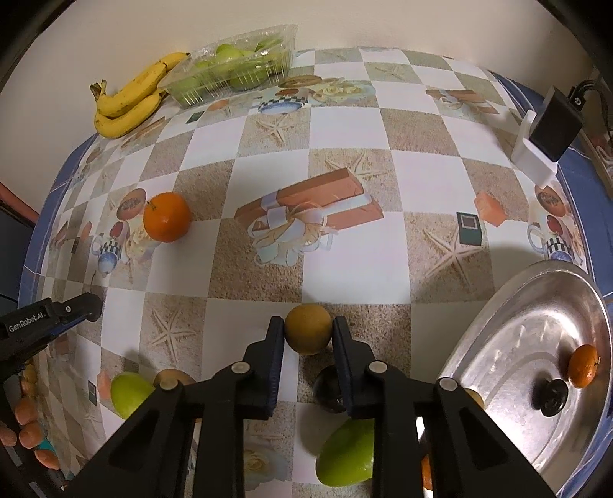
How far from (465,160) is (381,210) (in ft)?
0.337

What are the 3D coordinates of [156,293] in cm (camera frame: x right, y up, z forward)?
(-12.0, -2.4, 16.1)

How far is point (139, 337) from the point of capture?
0.498 ft

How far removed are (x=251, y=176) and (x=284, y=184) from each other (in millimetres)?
32

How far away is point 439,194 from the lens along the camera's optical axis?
14.8cm

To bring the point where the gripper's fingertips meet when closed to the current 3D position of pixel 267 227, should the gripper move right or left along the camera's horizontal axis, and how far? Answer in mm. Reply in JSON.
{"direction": "left", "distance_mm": 28}

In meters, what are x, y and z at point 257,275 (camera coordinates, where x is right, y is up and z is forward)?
(-0.031, -0.008, 0.152)

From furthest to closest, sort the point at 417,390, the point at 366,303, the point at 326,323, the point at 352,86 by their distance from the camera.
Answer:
1. the point at 352,86
2. the point at 366,303
3. the point at 326,323
4. the point at 417,390

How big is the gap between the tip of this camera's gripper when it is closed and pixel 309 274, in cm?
3.4

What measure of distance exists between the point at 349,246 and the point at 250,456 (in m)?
0.156

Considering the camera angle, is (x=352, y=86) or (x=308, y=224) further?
(x=352, y=86)

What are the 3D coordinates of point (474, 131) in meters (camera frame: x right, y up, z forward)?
(0.171, 0.133, 0.164)

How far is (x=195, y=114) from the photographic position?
233 millimetres

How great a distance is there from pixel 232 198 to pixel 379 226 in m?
0.113

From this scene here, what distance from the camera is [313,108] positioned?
19.5 centimetres

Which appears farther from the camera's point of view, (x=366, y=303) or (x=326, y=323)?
(x=366, y=303)

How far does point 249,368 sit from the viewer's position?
3.06 inches

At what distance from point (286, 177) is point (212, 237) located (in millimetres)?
73

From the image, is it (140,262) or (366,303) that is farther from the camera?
(140,262)

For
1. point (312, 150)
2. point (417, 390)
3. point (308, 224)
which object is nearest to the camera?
point (417, 390)

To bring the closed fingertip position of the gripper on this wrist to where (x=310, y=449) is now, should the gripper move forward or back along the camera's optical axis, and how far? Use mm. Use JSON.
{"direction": "back", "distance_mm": 18}

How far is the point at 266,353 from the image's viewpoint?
9.1 centimetres

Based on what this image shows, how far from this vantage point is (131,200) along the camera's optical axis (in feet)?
0.669

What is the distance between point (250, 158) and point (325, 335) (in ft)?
0.515

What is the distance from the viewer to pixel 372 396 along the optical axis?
0.068 meters

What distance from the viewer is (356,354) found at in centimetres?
8.7

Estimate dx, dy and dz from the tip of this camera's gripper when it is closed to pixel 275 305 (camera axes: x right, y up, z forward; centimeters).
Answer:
(-2.0, 1.0, 1.4)
